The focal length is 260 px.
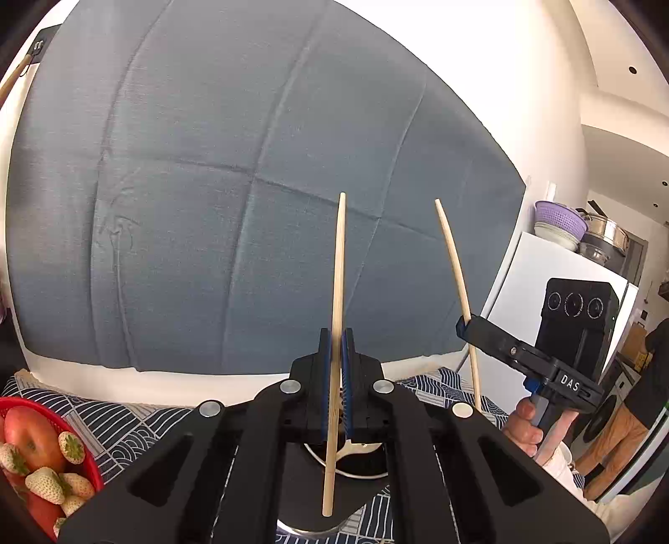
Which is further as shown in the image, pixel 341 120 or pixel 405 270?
pixel 405 270

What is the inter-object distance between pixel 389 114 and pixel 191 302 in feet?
1.291

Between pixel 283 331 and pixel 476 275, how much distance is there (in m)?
0.549

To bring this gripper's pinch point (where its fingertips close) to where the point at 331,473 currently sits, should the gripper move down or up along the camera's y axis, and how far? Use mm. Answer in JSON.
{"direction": "down", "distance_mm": 61}

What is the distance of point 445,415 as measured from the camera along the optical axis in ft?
0.218

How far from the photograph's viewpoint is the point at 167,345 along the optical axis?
30.6cm

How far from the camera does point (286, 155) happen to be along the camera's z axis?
0.956 feet

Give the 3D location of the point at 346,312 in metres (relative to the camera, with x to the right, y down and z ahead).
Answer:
(0.024, 0.069, 0.443)

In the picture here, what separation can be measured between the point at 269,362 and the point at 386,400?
37.6 cm

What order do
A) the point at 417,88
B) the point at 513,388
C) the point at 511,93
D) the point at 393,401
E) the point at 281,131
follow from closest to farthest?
the point at 393,401 → the point at 281,131 → the point at 417,88 → the point at 511,93 → the point at 513,388

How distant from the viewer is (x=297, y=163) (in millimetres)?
302

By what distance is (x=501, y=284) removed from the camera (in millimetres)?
786

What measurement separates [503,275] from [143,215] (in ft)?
3.242

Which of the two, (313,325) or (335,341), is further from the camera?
(313,325)

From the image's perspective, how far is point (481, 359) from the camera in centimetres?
80.7

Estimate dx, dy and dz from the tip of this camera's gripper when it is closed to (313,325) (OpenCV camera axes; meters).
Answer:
(-0.032, 0.053, 0.288)

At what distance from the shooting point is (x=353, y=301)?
1.442 feet

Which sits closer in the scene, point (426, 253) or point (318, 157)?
point (318, 157)

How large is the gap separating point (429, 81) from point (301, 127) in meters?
0.263

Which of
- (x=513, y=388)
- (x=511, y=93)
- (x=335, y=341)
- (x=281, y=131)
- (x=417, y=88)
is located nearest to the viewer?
(x=335, y=341)

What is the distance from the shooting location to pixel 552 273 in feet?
2.038

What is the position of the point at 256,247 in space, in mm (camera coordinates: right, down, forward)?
(-98, -32, 320)

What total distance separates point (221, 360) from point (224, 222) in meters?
0.218

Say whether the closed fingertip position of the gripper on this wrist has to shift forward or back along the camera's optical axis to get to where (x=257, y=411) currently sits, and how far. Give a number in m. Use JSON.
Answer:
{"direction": "back", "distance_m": 0.064}

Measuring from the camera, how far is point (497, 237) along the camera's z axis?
0.641 meters

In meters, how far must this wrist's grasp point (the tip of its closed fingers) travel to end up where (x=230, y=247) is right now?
0.223

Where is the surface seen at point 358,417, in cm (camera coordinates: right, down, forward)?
(0.8, 4.4, 7.0)
